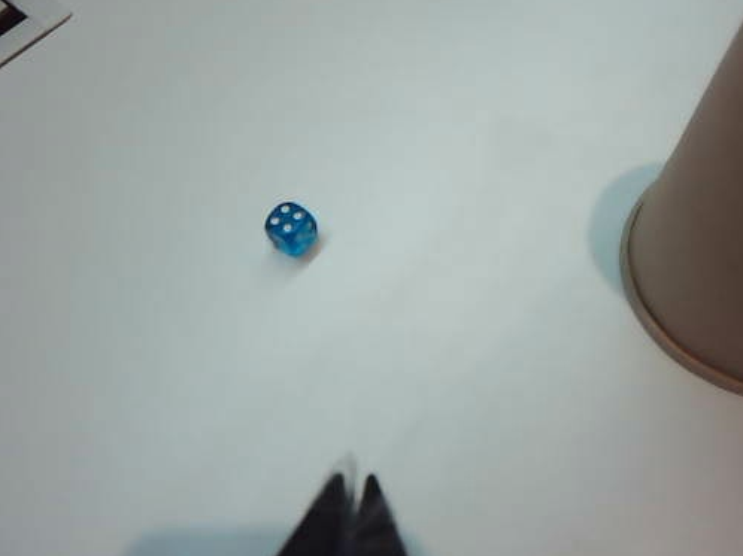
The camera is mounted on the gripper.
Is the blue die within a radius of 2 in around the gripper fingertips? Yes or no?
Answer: no
